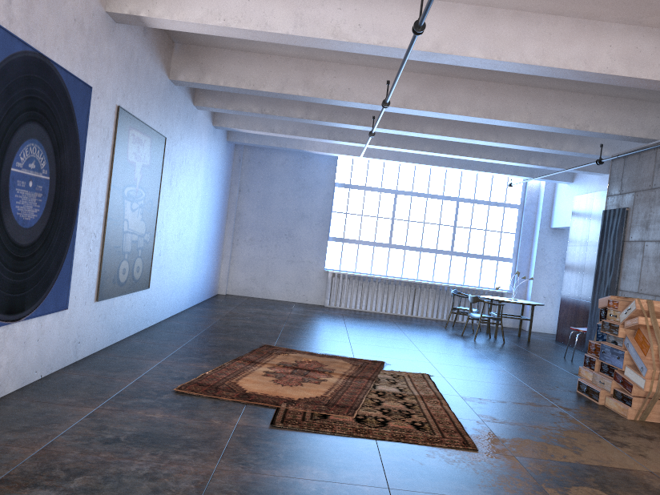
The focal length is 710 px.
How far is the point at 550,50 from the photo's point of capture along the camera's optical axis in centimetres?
696

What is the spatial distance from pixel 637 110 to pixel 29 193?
7.98m

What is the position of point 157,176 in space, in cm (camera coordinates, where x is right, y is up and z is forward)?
(-234, 96, 966)

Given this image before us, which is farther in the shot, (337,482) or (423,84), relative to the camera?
(423,84)

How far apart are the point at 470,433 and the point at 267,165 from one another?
11914 millimetres

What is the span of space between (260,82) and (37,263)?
4.77 metres

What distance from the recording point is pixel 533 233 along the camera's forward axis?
17.2 metres

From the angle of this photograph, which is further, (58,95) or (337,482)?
(58,95)

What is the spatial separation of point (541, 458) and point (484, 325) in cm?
1151

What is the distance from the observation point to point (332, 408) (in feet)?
20.9

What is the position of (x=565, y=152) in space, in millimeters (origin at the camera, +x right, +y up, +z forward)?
(3900, 1574, 11788)

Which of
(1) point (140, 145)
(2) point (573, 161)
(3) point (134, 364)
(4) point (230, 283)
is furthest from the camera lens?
(4) point (230, 283)

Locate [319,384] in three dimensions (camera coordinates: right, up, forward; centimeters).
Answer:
(-10, -143, 739)

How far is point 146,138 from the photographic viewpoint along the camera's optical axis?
8.87 m

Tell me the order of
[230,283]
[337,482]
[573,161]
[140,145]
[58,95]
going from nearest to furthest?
[337,482]
[58,95]
[140,145]
[573,161]
[230,283]

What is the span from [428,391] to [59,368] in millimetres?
3793

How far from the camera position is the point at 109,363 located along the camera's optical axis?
7.32 meters

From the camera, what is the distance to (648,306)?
25.1 feet

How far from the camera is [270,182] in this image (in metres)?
17.1

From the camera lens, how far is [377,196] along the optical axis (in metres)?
17.3

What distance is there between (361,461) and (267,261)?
12.4m

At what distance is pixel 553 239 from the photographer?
55.2ft

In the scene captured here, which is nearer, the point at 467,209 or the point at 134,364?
the point at 134,364
